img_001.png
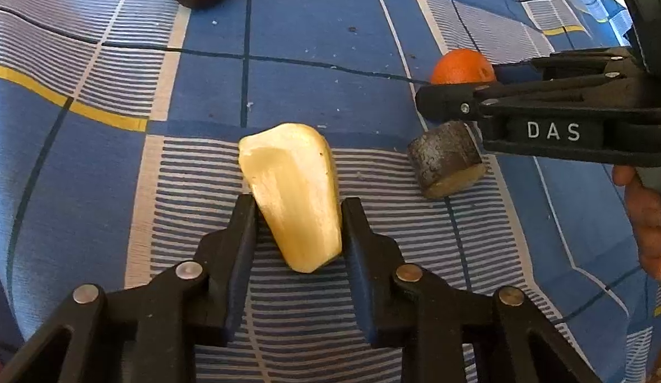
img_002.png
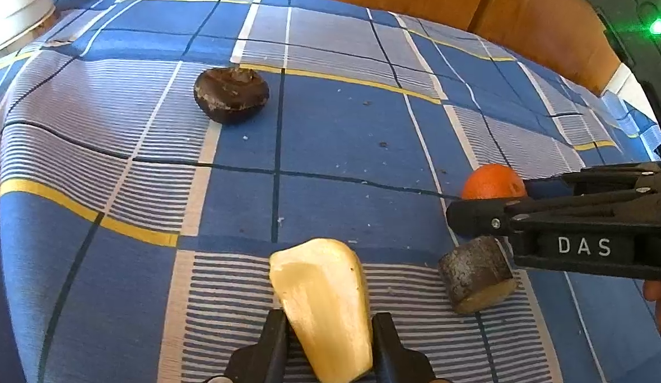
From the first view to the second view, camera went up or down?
up
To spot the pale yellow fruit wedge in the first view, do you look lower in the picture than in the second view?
no
